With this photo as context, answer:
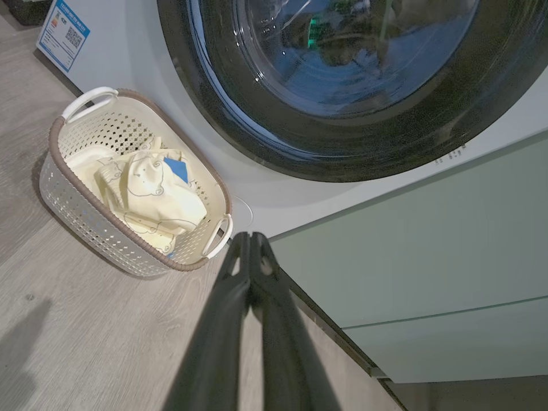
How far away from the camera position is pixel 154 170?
42.9 cm

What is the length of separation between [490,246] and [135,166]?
65.5cm

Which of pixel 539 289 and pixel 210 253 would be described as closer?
pixel 210 253

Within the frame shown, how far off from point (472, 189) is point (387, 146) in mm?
178

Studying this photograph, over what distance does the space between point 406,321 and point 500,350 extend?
10.50 inches

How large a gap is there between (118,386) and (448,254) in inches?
25.22

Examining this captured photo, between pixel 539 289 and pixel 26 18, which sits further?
pixel 539 289

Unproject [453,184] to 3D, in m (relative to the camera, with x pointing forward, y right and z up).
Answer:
(0.478, 0.295, 0.034)

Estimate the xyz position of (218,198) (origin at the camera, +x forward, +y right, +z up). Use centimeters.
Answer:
(55.6, -11.2, 1.3)

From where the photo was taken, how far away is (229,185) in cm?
58.3

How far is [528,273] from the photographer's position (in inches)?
22.75

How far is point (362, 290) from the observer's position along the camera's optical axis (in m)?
0.728

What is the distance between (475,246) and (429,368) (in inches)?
23.41

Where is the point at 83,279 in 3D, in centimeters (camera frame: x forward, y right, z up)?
(42.3, -30.6, -12.0)

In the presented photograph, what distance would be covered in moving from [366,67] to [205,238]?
1.235 ft

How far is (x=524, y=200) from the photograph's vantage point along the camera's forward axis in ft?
1.542

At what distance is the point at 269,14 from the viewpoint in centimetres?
39.1

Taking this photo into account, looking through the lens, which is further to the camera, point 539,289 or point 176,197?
point 539,289

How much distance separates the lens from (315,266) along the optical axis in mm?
704

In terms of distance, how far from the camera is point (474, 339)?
0.771 meters

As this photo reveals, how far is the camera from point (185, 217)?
1.471 feet
